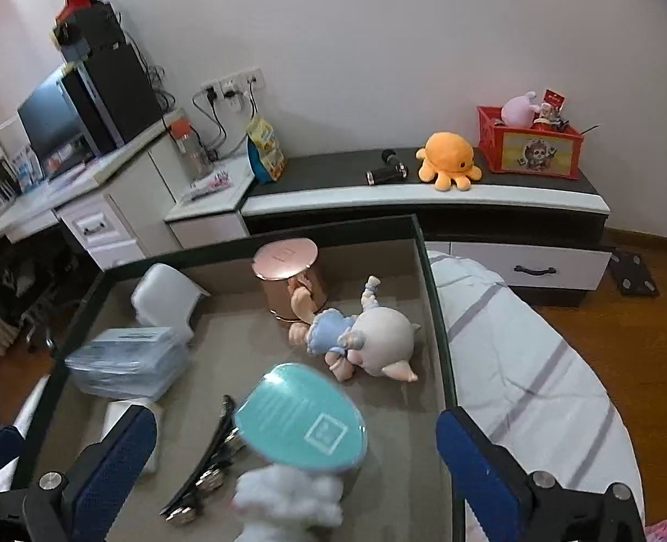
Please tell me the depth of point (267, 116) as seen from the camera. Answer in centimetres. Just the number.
115.6
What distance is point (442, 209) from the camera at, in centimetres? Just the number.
91.8
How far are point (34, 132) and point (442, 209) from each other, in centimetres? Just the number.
180.2
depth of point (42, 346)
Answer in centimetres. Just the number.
136.7
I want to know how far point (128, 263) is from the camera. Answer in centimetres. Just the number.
26.3
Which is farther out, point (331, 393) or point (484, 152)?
point (484, 152)
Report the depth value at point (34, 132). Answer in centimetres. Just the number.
103.1
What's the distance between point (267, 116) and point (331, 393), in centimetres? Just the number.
121.2
